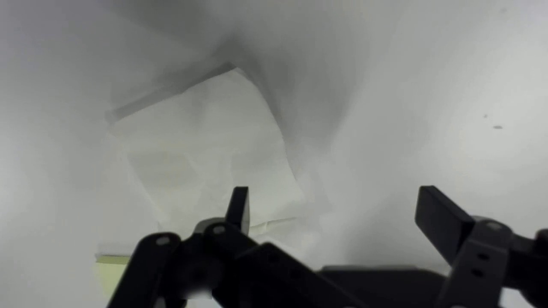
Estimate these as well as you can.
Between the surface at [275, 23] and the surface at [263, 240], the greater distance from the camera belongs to the surface at [263, 240].
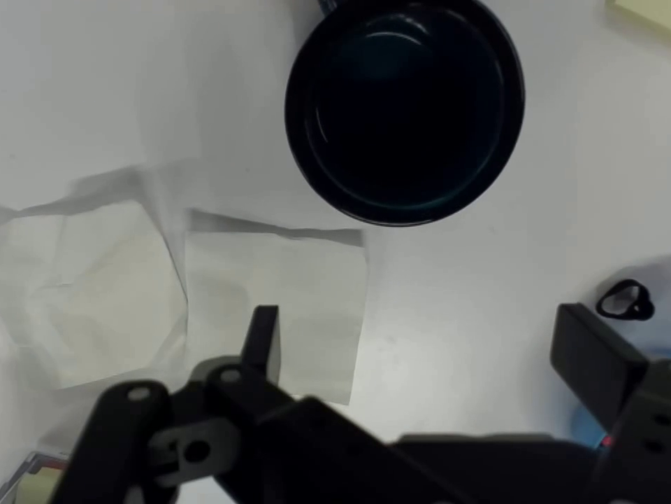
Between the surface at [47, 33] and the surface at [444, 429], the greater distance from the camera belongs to the surface at [444, 429].
